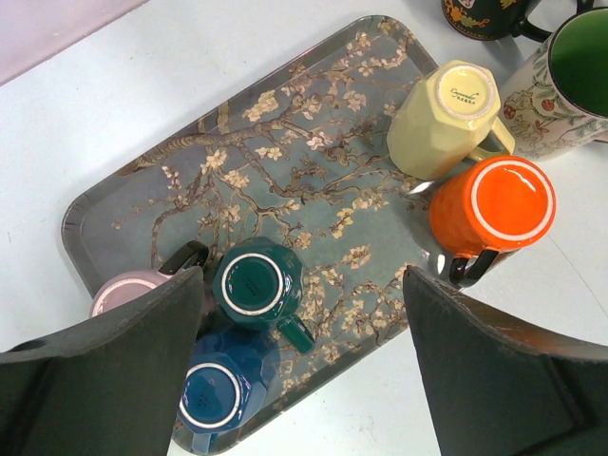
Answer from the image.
If this photo were rotated 180 degrees, which side would the yellow mug near x=446, y=114 be on, left or right? Answer: left
If the pink mug near x=123, y=293 were spun around to face directly away from the yellow mug near x=446, y=114, which side of the picture would it be facing, right or left? Answer: left
Drawing a vertical line through the teal mug near x=252, y=283, how many of the orange mug near x=494, y=201 and the teal mug near x=252, y=283 lie strictly to its right in the picture: one or none? Answer: one
In a left-right flipped copy of this image, is the gripper to the right or left of the pink mug near x=123, y=293? Answer: left
